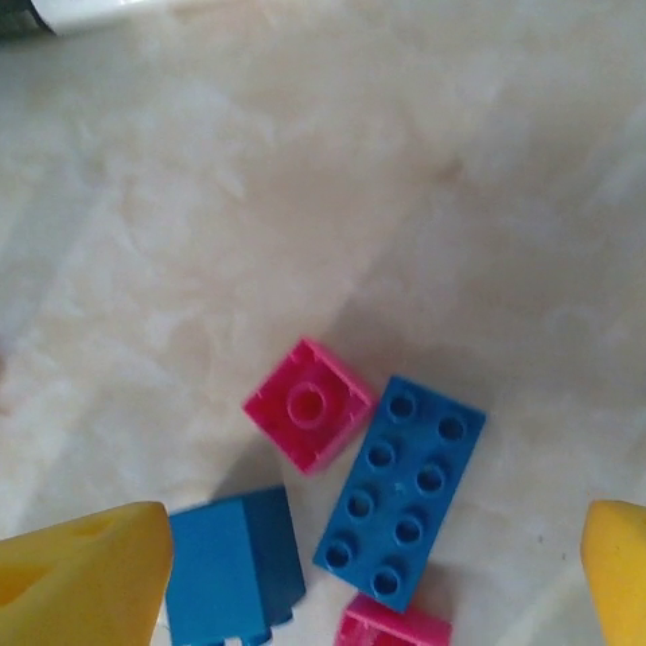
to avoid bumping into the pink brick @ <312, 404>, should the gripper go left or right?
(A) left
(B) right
(B)
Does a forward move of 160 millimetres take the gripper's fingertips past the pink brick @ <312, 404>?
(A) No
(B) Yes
(B)
